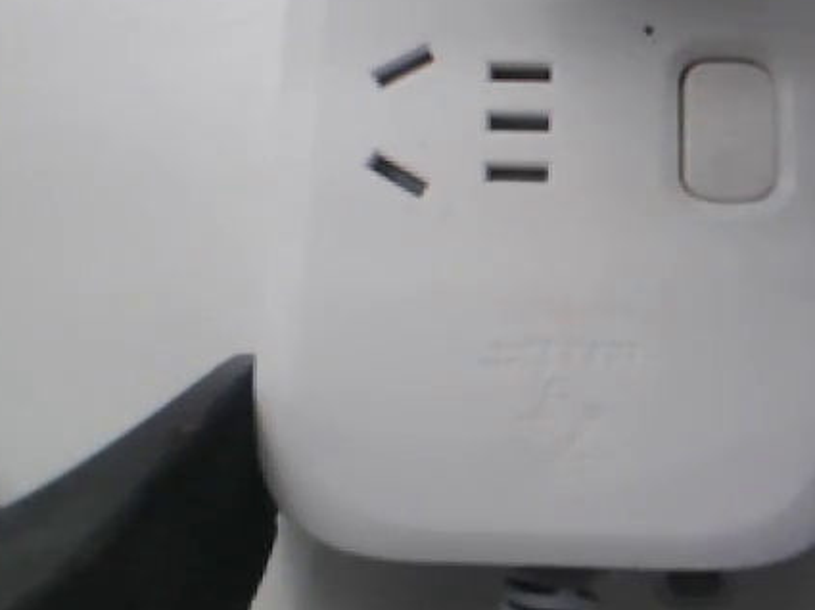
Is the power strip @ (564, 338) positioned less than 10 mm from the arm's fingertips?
no

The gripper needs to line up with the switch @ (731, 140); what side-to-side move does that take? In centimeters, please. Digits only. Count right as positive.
+2

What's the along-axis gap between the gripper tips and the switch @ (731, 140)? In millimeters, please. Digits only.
5

